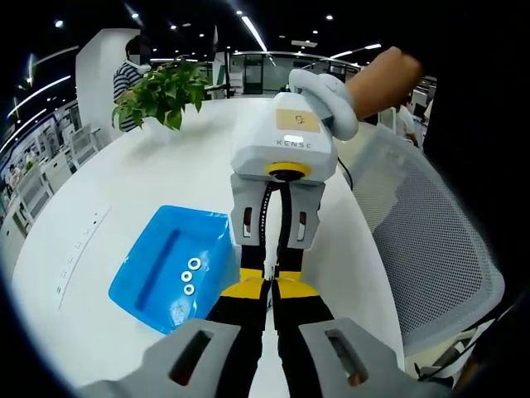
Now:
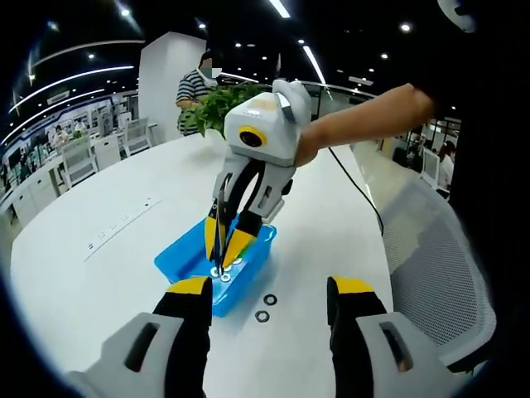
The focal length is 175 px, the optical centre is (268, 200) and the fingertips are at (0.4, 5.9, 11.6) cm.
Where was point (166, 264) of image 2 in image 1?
[120, 293]
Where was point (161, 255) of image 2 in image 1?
[114, 284]
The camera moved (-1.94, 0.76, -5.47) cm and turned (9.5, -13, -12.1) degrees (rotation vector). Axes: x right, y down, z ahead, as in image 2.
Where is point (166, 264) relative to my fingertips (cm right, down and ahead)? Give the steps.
Same point in image 1: (120, 293)
Lens distortion: too large to triangulate
Depth by eye ≈ 21.7 cm
Right of the camera ≈ -15.4 cm
Down from the camera ≈ 9.6 cm
From the fingertips = (right, down, depth) - fingertips = (-15.4, 9.6, 21.7) - (0.4, 5.9, 11.6) = (-15.8, 3.7, 10.1) cm
Would closing now pinch that exact spot? no
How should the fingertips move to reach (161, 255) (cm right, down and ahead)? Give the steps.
Same point in image 1: (114, 284)
Lens distortion: too large to triangulate
Depth by eye ≈ 21.1 cm
Right of the camera ≈ -15.5 cm
Down from the camera ≈ 8.1 cm
From the fingertips = (right, down, depth) - fingertips = (-15.5, 8.1, 21.1) - (0.4, 5.9, 11.6) = (-15.9, 2.2, 9.5) cm
Would closing now pinch that exact spot? no
